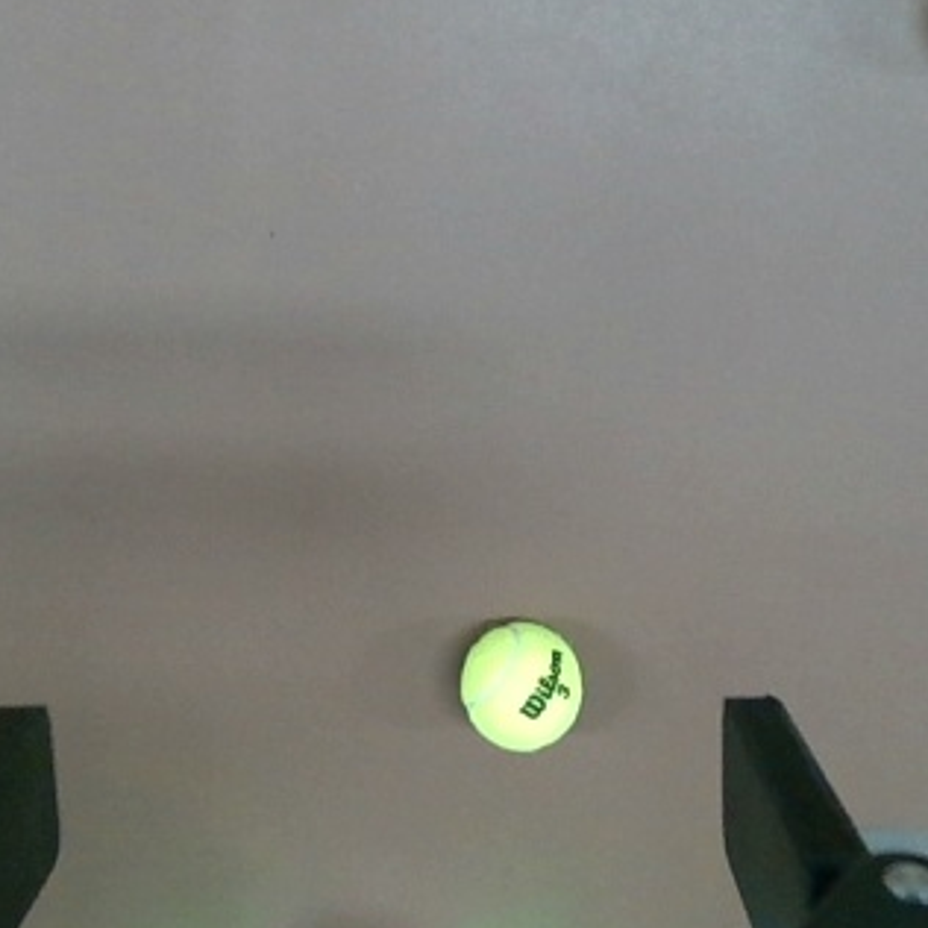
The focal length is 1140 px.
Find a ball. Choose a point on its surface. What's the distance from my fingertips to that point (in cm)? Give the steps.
Where the fingertips would meet: pixel (390, 718), depth ≈ 16.4 cm
Ball: pixel (521, 688), depth ≈ 61.6 cm
Forward = object depth - fingertip depth = 61.6 - 16.4 = 45.2 cm
Right of the fingertips ≈ 4.1 cm
Down from the fingertips ≈ 14.9 cm
Distance = √(forward² + right² + down²) = √(45.2² + 4.1² + 14.9²) = 47.8 cm
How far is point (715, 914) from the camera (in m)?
0.699
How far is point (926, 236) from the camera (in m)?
0.635
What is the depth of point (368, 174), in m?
0.631
